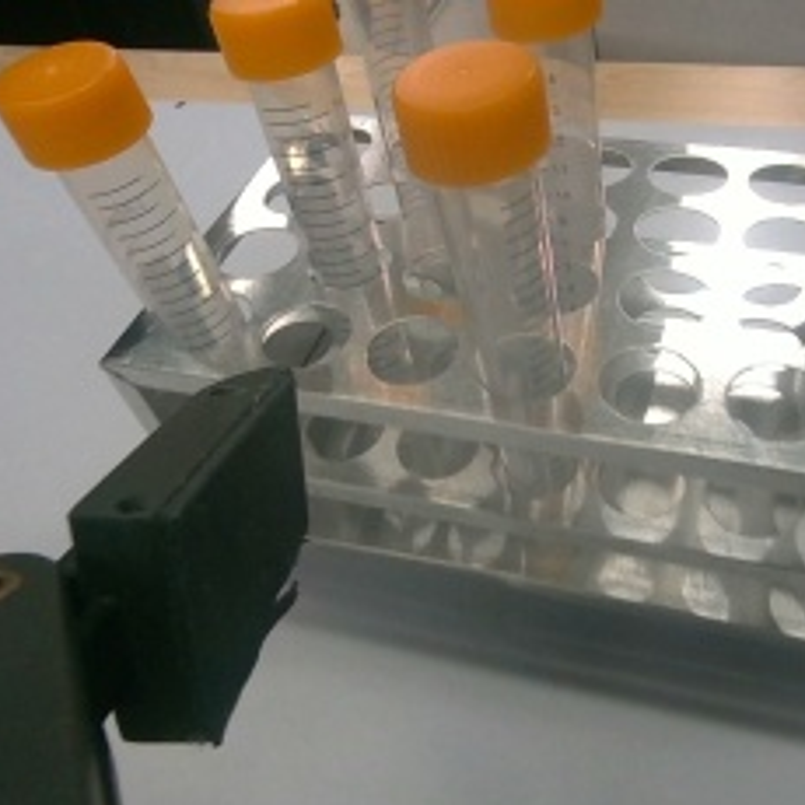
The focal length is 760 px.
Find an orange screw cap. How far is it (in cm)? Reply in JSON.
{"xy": [281, 43], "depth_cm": 12.8}
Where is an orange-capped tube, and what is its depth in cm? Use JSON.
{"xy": [68, 99], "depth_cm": 11.4}
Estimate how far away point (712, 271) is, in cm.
16.1
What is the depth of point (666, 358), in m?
0.145
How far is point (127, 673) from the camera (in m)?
0.070
